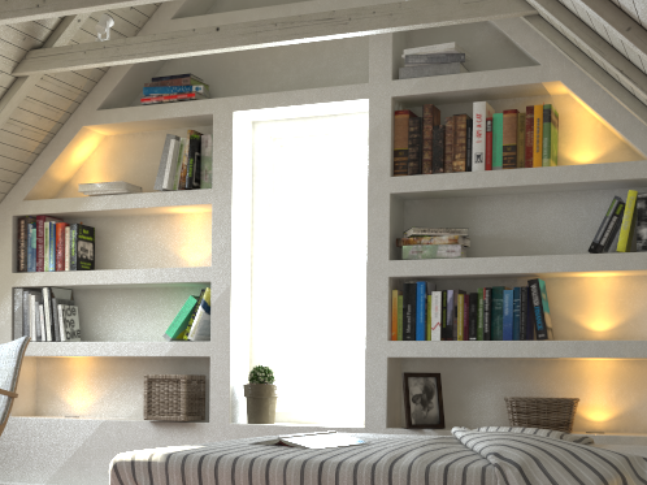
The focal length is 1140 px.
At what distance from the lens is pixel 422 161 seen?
467 cm

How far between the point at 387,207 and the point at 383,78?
513 mm

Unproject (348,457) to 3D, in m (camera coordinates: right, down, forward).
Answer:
(0.06, 0.52, 2.77)

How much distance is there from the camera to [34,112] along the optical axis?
503cm

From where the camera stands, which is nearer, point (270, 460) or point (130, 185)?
point (270, 460)

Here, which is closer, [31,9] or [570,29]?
[570,29]

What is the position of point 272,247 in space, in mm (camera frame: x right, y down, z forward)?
(-230, 26, 5136)

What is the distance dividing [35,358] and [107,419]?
59 cm

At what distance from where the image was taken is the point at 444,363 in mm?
4714

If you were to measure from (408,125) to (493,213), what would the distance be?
19.3 inches

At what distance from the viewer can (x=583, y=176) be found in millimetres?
4410

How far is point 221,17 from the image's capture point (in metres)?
5.03

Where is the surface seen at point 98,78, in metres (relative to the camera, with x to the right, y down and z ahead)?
(-1.01, -0.72, 5.19)

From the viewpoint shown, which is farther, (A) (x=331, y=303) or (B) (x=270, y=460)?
(A) (x=331, y=303)

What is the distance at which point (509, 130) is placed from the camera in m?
4.56

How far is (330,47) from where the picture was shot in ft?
16.6

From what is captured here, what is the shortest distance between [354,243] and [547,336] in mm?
1040

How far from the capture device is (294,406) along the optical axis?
5013 millimetres

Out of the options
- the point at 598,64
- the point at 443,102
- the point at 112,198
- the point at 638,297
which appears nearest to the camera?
the point at 598,64

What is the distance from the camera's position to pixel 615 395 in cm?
446

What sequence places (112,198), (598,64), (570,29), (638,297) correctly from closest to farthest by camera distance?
1. (570,29)
2. (598,64)
3. (638,297)
4. (112,198)

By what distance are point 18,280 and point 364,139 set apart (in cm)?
171

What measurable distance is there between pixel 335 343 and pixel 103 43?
5.25ft
